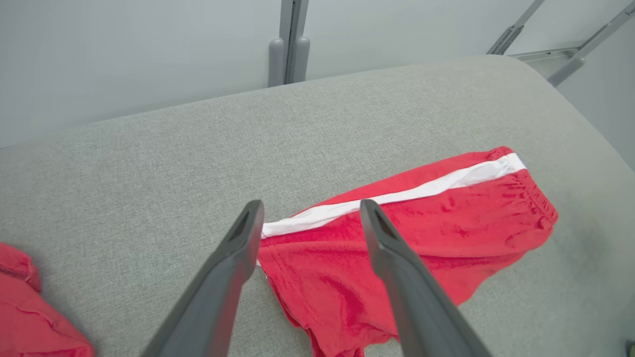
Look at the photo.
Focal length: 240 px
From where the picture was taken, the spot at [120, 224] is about 9.0 inches away.
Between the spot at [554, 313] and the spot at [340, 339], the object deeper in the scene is the spot at [554, 313].
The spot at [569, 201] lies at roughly 14.0 inches from the camera.
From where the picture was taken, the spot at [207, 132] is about 11.8 inches away.
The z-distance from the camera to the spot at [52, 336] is 6.4 inches.
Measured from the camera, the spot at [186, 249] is 8.9 inches away.
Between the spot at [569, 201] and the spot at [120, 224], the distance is 22.9 inches.
